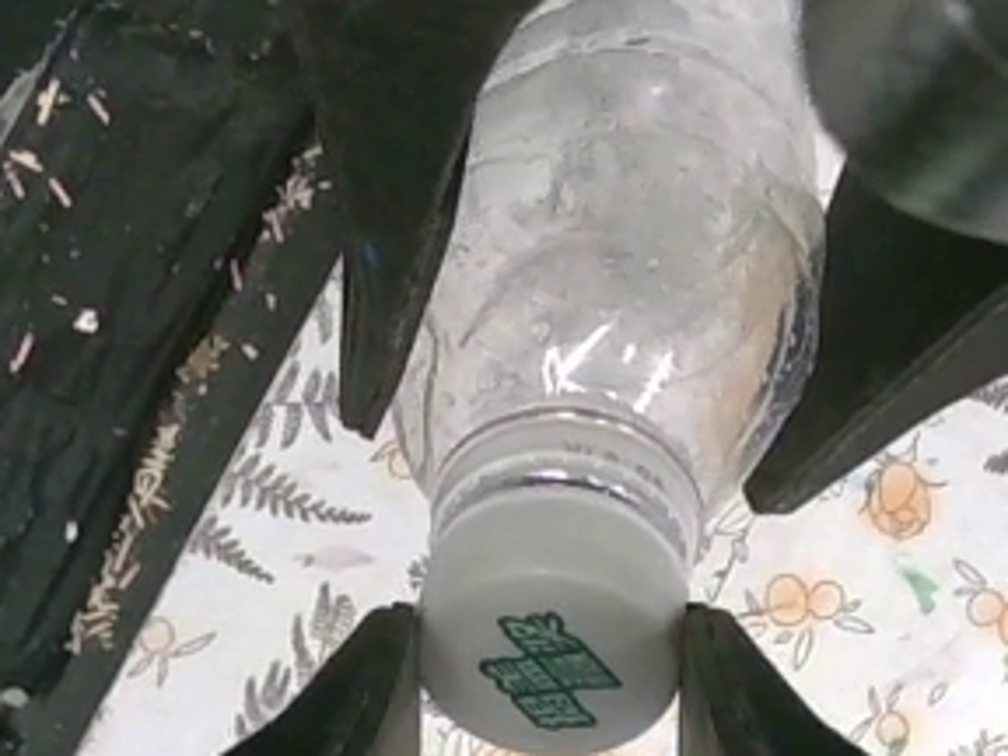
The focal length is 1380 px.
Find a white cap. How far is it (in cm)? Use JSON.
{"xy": [554, 596], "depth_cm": 14.1}
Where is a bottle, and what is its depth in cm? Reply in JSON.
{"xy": [617, 341], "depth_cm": 16.7}
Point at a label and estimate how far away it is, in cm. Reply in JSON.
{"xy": [547, 666], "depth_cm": 14.7}
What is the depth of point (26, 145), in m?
0.346
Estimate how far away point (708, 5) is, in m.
0.204
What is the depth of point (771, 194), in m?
0.187
